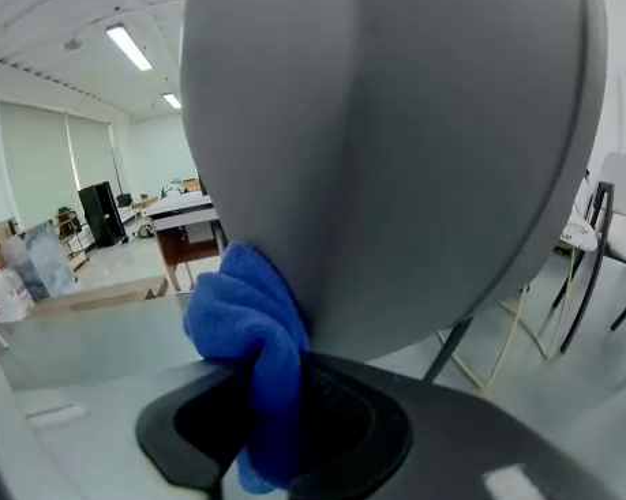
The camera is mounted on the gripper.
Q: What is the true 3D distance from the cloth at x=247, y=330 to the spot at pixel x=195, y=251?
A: Somewhere around 120.3 centimetres.
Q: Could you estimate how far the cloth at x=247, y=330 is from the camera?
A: About 8.4 centimetres from the camera.
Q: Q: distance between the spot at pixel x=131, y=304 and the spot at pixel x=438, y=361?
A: Around 131.7 centimetres.
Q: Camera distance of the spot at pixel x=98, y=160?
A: Roughly 281.3 centimetres from the viewpoint.
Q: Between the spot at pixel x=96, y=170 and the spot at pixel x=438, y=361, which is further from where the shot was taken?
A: The spot at pixel x=96, y=170 is more distant.
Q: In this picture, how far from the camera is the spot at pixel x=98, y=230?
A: I'd say 231.6 centimetres.
